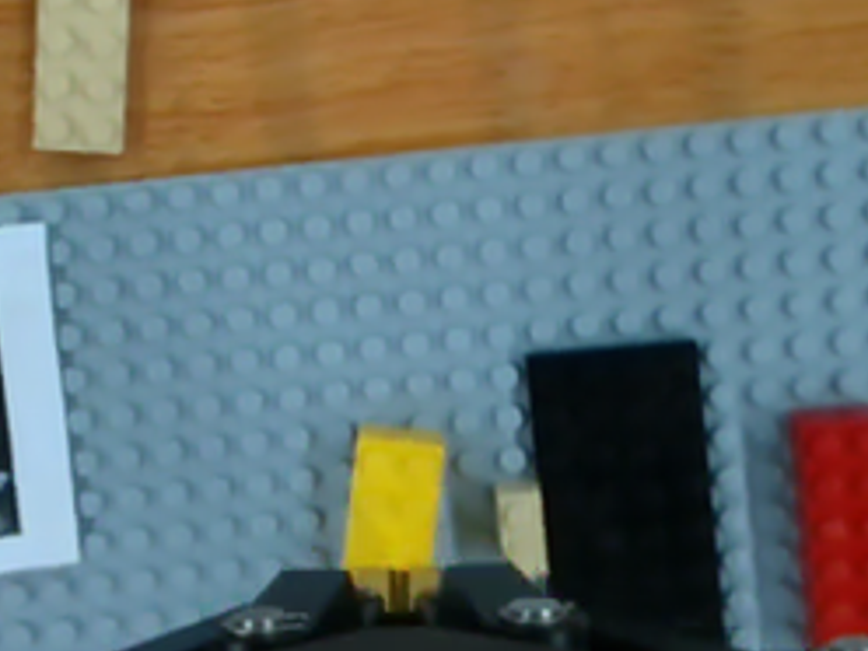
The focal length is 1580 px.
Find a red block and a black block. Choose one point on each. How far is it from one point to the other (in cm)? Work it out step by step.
Red block: at (841, 439), depth ≈ 28.8 cm
Black block: at (617, 407), depth ≈ 29.2 cm
Difference in the image plane ≈ 4.1 cm
Depth difference = 29.2 - 28.8 = 0.4 cm
Total distance = √(difference in the image plane² + depth difference²) = √(4.1² + 0.4²) = 4.1 cm
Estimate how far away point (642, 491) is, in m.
0.293
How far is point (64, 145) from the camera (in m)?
0.289
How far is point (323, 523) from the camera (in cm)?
30.1
